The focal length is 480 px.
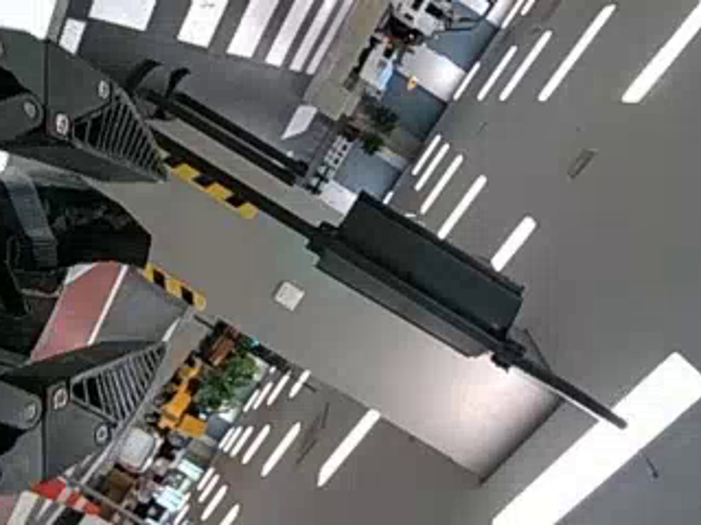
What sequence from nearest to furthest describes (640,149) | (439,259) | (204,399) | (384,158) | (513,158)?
1. (439,259)
2. (640,149)
3. (513,158)
4. (204,399)
5. (384,158)

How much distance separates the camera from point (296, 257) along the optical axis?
95.96 inches

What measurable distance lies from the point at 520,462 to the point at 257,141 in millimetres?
2229

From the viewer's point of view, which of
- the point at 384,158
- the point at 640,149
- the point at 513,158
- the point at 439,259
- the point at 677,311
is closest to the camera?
the point at 439,259

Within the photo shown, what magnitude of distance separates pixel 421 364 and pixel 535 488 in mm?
793

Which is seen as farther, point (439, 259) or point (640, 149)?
point (640, 149)

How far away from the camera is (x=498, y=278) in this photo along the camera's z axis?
5.762 ft

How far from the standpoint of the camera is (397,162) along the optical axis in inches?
529.76

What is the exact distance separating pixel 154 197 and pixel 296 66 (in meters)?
3.053

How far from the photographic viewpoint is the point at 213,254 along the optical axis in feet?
8.046

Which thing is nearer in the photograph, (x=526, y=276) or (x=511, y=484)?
(x=511, y=484)

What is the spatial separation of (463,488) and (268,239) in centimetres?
192.2

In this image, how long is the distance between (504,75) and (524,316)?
6.727 meters

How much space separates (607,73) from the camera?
4.640 meters

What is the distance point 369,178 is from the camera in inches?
532.53

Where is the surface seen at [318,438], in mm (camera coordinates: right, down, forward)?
(-411, 2229, 5970)

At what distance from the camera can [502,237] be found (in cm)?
462.2

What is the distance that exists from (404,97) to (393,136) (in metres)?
1.084

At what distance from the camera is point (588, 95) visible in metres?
4.771

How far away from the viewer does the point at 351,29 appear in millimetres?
6281

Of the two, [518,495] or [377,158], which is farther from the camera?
[377,158]

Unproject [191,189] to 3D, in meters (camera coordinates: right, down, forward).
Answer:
(-0.810, -0.374, 2.361)

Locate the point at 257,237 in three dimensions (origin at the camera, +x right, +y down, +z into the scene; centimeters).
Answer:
(-48.3, -13.0, 241.8)
